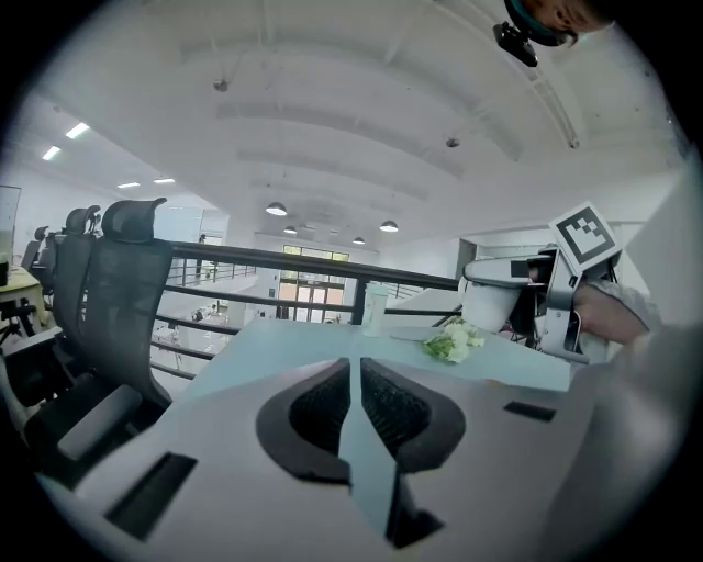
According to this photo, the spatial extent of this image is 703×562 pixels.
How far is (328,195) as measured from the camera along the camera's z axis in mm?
4888

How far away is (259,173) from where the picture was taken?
3.874m

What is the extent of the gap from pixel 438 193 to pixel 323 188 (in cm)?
331.2

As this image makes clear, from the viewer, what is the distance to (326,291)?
7320 mm

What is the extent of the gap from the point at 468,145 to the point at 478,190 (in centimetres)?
102.8

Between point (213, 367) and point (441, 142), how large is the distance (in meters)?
4.074

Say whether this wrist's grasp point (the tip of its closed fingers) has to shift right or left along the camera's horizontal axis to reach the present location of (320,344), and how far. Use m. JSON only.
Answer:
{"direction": "left", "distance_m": 0.102}

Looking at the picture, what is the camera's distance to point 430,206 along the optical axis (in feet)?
14.405

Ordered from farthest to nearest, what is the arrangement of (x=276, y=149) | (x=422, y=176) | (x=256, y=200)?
(x=256, y=200)
(x=422, y=176)
(x=276, y=149)

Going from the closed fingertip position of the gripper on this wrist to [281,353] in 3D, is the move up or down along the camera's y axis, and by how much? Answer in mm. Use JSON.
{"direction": "down", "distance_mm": 142}

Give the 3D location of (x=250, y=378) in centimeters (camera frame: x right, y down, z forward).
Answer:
(-19.9, 20.0, 27.0)

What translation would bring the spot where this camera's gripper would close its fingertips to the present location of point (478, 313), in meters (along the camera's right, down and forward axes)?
(0.157, -0.007, 0.073)

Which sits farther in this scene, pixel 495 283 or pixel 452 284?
pixel 452 284

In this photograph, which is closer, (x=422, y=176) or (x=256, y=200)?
(x=422, y=176)

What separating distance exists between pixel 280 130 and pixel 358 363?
4.158 metres

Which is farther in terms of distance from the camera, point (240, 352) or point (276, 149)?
point (276, 149)

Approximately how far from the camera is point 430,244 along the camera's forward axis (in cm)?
487.4

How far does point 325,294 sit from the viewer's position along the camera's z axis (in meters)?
7.320

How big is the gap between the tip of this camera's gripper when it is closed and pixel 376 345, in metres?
0.448

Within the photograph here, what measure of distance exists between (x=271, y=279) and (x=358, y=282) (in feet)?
22.288

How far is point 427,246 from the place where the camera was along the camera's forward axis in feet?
16.186

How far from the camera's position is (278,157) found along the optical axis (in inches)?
131.60

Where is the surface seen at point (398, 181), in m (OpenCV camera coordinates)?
(1.222, -2.525, 3.902)

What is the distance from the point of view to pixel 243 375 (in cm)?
26.9

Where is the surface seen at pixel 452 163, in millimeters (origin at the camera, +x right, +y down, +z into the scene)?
(2181, -2501, 2847)

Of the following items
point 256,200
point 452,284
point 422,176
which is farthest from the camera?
point 256,200

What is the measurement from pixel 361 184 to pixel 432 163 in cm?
191.2
